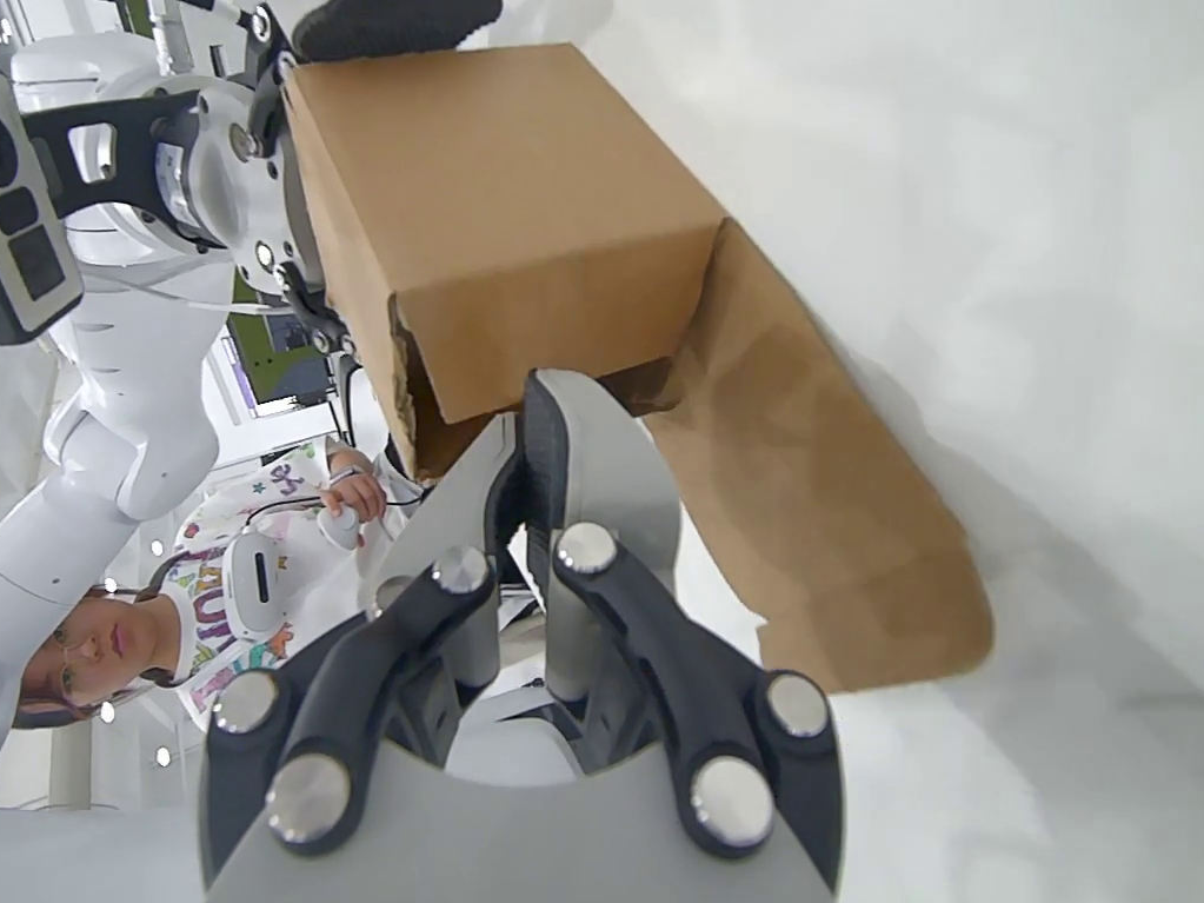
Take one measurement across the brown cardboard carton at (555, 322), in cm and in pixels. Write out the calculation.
Real size: about 20.8 cm
Opposite edges: (338, 63), (861, 687)
Size in the image = sqrt((861 - 338)^2 + (687 - 63)^2) = 814 px
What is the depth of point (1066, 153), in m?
0.069
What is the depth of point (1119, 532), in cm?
7.5
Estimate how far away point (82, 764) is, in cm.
366.2
